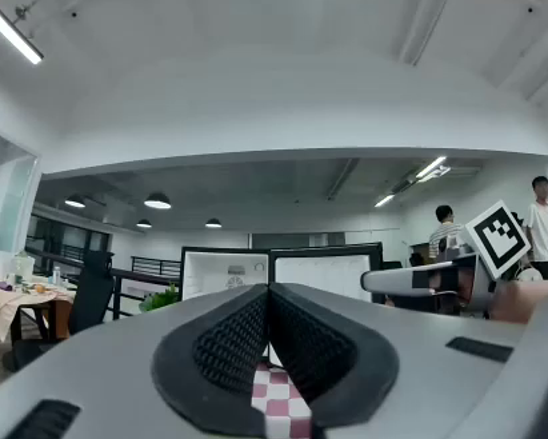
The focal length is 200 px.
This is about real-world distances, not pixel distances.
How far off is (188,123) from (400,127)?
89.72 inches

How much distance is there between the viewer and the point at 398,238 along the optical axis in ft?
17.143

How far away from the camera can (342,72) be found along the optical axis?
1920mm

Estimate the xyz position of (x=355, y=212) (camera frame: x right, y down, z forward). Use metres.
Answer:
(2.267, -0.148, 5.433)

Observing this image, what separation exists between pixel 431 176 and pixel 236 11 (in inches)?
196.74

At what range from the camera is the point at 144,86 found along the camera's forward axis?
2.148 m

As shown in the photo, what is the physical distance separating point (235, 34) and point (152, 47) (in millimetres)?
1205

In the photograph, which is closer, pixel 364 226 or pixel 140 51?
pixel 140 51

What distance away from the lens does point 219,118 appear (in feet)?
6.283

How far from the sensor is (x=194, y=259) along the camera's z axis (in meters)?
0.924

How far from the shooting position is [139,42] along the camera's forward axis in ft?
5.721

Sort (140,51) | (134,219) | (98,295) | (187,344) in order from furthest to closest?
(134,219) > (140,51) > (98,295) > (187,344)

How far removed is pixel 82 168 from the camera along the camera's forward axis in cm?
201.2

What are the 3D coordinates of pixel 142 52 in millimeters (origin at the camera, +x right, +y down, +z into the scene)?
(-1879, -2279, 1909)

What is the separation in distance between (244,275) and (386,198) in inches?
207.50

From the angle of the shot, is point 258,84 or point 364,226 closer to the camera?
point 258,84

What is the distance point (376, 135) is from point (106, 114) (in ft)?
11.751

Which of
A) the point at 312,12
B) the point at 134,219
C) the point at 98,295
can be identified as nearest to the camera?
the point at 98,295

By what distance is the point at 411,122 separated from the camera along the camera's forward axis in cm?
174.4

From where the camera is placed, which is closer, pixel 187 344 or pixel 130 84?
pixel 187 344

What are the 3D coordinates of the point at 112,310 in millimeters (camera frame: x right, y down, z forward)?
(-1572, 961, 1634)

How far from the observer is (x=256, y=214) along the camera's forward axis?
560.9 cm

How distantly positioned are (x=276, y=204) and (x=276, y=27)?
4.297 m
